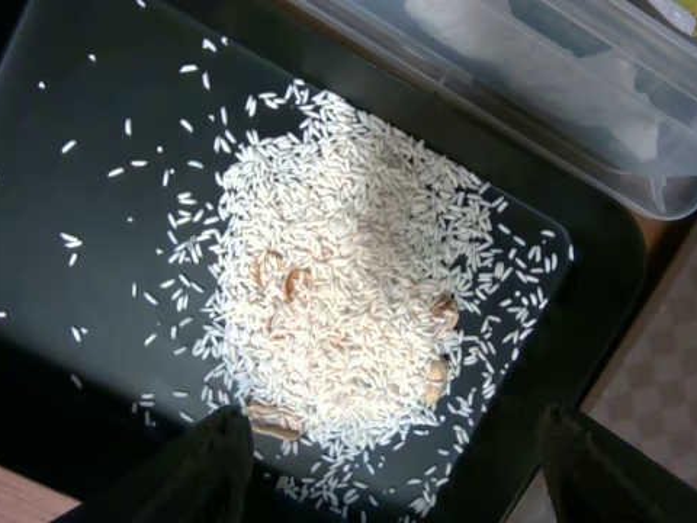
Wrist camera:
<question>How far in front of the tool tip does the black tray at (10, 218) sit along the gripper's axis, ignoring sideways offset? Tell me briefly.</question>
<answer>The black tray at (10, 218): 4.4 in.</answer>
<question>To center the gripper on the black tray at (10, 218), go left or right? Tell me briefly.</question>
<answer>Left, judging by the image.</answer>
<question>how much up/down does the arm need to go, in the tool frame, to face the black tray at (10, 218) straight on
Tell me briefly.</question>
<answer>Roughly 0.1 in up.</answer>
